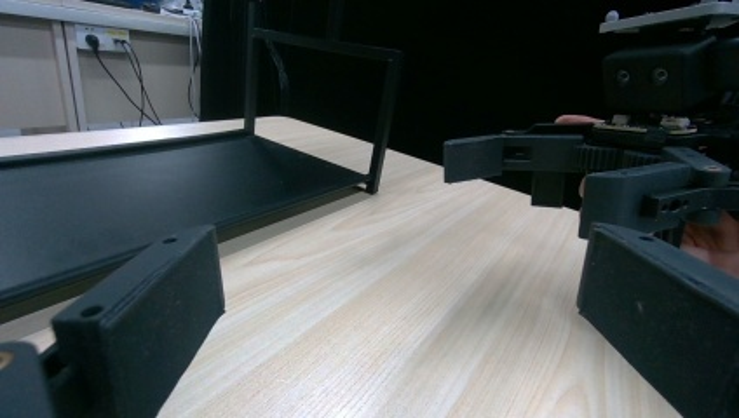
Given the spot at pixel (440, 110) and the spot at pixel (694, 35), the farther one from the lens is the spot at pixel (440, 110).
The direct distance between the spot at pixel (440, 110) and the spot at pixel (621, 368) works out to 90.2 cm.
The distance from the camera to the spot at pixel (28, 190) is 26.6 cm.
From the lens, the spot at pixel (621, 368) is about 20.1 cm away.
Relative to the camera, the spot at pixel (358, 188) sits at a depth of 38.4 cm.
